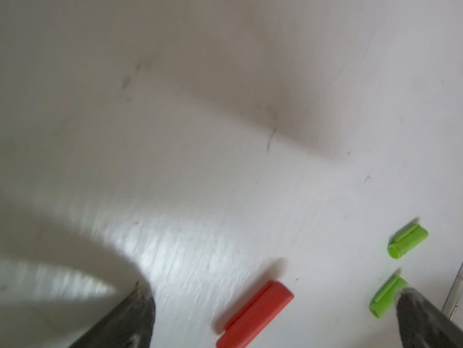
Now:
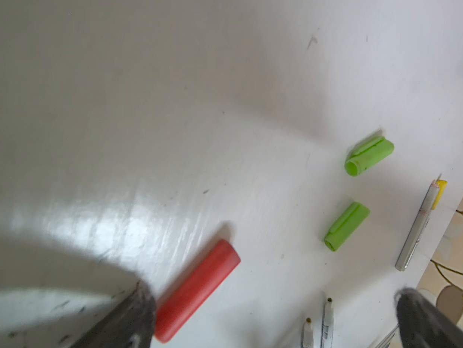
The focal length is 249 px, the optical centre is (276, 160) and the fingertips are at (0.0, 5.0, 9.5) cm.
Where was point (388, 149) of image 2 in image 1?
[423, 235]
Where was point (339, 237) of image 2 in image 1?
[382, 306]
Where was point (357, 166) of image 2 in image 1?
[398, 251]
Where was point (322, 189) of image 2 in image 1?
[367, 266]
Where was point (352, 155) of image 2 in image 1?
[393, 241]
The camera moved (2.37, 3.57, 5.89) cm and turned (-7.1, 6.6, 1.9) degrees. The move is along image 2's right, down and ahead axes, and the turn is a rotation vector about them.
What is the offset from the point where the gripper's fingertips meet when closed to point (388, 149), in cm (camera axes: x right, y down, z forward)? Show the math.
Match in image 1: (423, 235)
Lens distortion: small, but non-square pixels can throw off triangulation
Depth ~ 16.8 cm
Right of the camera = (x - centre x) * depth / focal length = (388 - 276) * 16.8 / 249 = 7.6 cm
Down from the camera = (y - centre y) * depth / focal length = (149 - 160) * 16.8 / 249 = -0.7 cm
From the fingertips = (right, down, depth) - fingertips = (7.6, -0.7, 16.8) - (0.0, 5.0, 9.5) = (7.6, -5.7, 7.3) cm
Between the fingers? no
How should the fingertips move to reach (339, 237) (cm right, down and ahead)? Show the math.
Match in image 1: (382, 306)
Lens distortion: small, but non-square pixels can throw off triangulation
Depth ~ 17.5 cm
Right of the camera ~ 4.4 cm
Down from the camera ~ 5.1 cm
From the fingertips = (right, down, depth) - fingertips = (4.4, 5.1, 17.5) - (0.0, 5.0, 9.5) = (4.4, 0.1, 8.0) cm
Between the fingers? no
